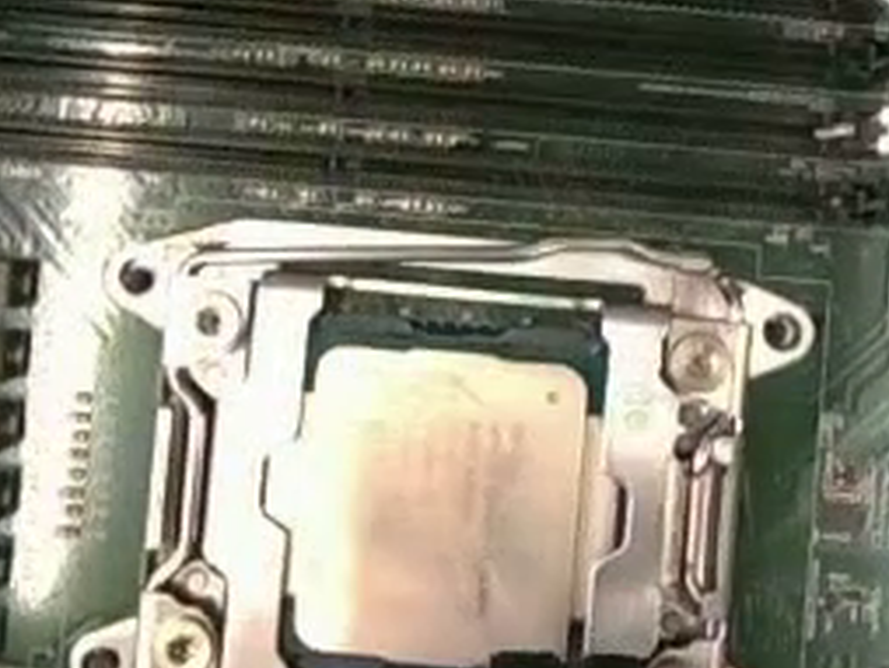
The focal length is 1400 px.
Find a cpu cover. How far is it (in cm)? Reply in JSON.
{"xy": [204, 463], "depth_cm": 19.7}
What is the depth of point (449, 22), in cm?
20.3
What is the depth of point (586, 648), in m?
0.19
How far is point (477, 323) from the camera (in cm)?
19.9
